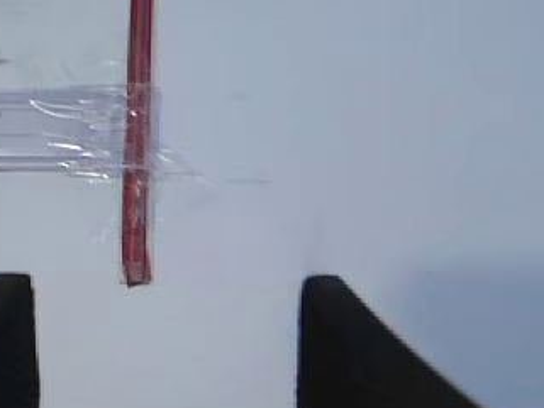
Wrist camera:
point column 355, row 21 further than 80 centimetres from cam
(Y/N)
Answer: N
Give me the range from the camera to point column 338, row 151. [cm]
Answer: 34.8 centimetres
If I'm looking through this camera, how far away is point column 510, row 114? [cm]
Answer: 36.1 centimetres
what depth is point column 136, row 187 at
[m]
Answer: 0.335 metres
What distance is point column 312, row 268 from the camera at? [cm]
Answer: 33.0 centimetres
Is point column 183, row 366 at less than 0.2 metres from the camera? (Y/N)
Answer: N
